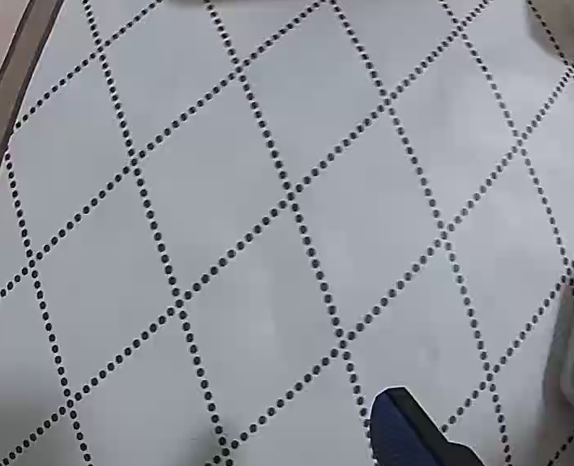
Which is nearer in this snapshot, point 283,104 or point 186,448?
point 186,448

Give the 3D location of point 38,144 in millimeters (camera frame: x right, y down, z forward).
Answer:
(-110, -41, 202)

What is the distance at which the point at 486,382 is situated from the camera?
19.4cm

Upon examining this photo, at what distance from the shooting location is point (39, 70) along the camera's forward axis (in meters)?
0.209

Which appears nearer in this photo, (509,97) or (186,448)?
(186,448)

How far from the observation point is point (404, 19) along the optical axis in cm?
22.4

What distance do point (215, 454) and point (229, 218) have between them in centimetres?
9.5

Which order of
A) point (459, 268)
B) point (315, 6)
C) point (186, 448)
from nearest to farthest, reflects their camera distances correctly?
point (186, 448), point (459, 268), point (315, 6)

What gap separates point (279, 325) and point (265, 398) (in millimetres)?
29

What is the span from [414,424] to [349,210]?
115mm

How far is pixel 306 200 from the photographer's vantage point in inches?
8.02

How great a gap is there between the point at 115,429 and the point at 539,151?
22.5cm

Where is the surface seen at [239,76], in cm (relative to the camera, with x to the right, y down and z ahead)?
(-1.9, -6.9, 21.3)

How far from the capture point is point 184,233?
0.198m

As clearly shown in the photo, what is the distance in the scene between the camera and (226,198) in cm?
20.2

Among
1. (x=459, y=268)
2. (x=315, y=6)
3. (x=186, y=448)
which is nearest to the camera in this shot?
(x=186, y=448)

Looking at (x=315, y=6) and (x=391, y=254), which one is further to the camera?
(x=315, y=6)

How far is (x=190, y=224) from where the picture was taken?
0.199m

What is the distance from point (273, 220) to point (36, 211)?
102mm

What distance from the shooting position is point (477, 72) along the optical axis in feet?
0.724

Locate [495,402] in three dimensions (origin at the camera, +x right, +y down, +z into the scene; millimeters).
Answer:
(92, 69, 192)

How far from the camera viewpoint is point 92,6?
218 mm

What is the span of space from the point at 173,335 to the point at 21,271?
73 mm
